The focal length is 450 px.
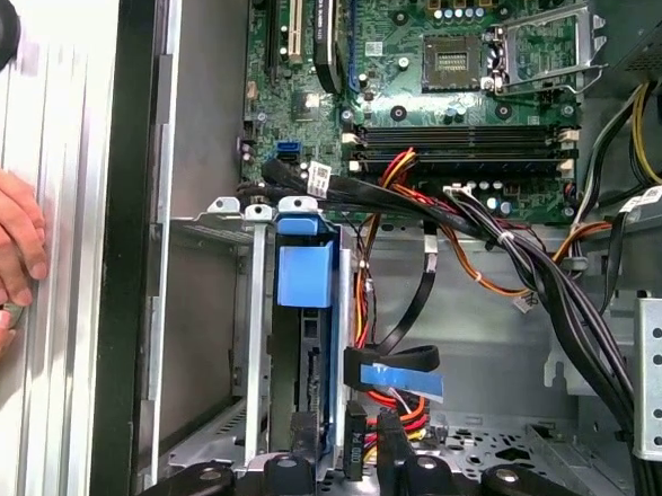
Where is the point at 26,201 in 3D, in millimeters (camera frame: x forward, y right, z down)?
(379, -265, -41)

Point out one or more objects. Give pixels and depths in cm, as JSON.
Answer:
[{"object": "blue tag", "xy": [396, 377], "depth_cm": 16.6}, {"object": "black connector", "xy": [353, 437], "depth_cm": 19.1}, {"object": "disk", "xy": [303, 267], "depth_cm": 19.4}, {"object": "grey slot rail", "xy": [256, 341], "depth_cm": 19.8}, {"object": "counter", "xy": [62, 149], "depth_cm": 39.2}]

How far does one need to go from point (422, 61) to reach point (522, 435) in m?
0.278

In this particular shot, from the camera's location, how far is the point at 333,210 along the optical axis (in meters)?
0.278

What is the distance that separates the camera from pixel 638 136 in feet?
0.950

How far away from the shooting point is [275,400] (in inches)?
7.72

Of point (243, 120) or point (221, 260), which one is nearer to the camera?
point (221, 260)

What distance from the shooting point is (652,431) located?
0.168 metres

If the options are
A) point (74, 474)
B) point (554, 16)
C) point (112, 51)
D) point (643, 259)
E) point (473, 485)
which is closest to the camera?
point (473, 485)

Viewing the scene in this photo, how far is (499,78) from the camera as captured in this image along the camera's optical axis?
32.4cm

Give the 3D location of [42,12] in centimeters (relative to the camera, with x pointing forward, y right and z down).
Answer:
(40.6, -26.7, -21.7)

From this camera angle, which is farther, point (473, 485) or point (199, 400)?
point (199, 400)

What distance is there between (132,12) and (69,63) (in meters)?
0.258

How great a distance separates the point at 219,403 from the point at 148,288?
0.152 m

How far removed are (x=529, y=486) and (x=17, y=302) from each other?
414 mm

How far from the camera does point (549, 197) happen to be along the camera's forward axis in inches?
12.53

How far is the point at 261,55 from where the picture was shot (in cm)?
35.3

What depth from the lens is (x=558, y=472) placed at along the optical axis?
0.807 ft
